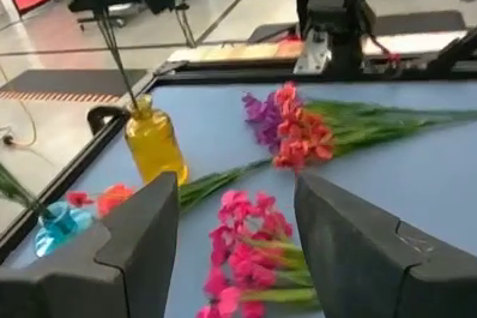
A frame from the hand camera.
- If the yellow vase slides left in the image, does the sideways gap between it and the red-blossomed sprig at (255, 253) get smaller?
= no
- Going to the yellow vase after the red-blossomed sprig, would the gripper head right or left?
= left
